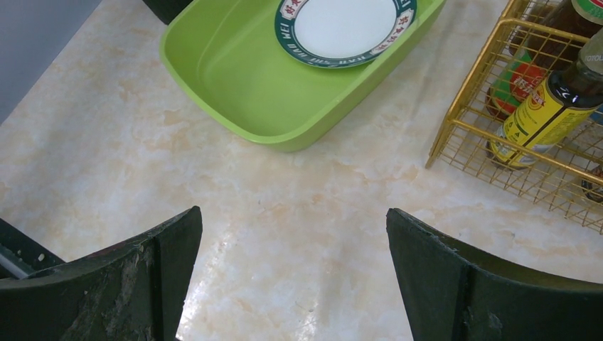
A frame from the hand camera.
> Along the viewing direction, how far away is the surface at (239, 263)? Reply in plain English.
About 35.9 cm.
> Distance, the surface at (308, 45) to the surface at (239, 263)? Reply in plain English.
31.4 cm or so.
> What's the camera's distance to the surface at (491, 21)? Reply in plain English.
It's roughly 40.9 cm from the lens.
> The surface at (491, 21) and the surface at (350, 65): distance? Reply in plain English.
About 20.1 cm.
> Tell me the distance from the camera to the surface at (136, 169). Reply in plain English.
44.1 cm or so.
> Between the surface at (577, 27) and the surface at (238, 307), how far is it? Reply in plain English.
38.5 cm
